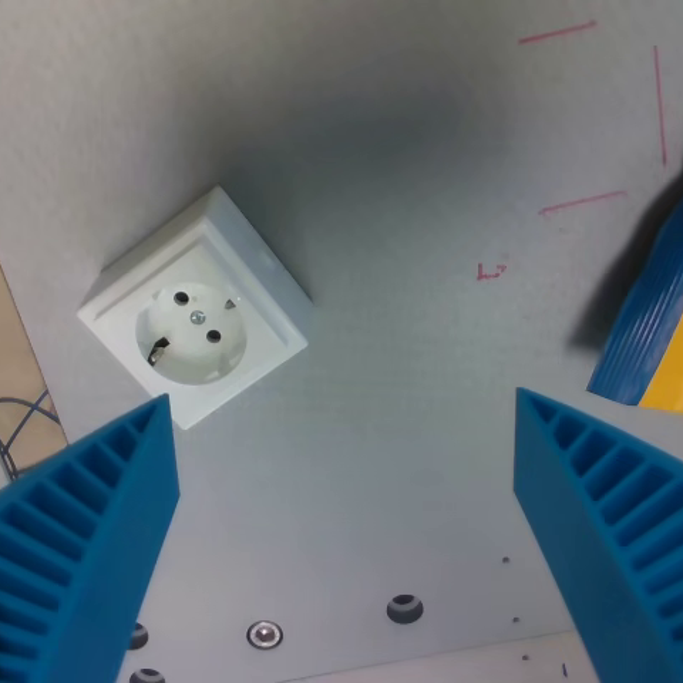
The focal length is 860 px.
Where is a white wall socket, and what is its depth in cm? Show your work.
Pixel: (199, 309)
Edges: (127, 368), (274, 255)
Size in pixels = sqrt((274 - 127)**2 + (368 - 255)**2) = 185 px
Actual size ~ 7.2 cm
Distance = focal length * actual size / size in pixels = 860 * 7.2 / 185 = 33.5 cm
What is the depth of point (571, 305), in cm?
36.7
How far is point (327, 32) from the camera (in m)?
0.318
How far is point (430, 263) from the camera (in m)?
0.357
